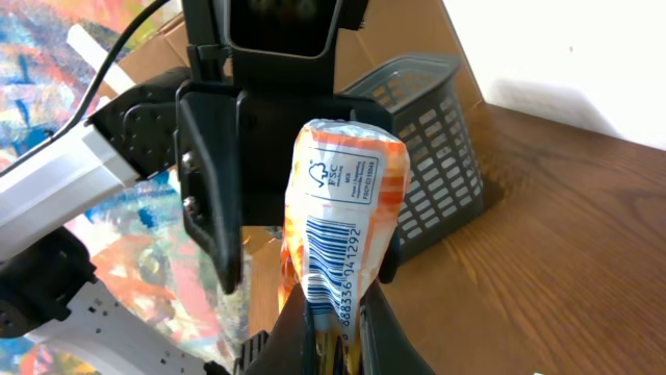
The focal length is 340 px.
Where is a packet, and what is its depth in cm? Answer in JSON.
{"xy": [348, 185], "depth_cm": 7.2}
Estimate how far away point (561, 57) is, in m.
0.602
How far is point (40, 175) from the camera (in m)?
0.244
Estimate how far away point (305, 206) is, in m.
0.075
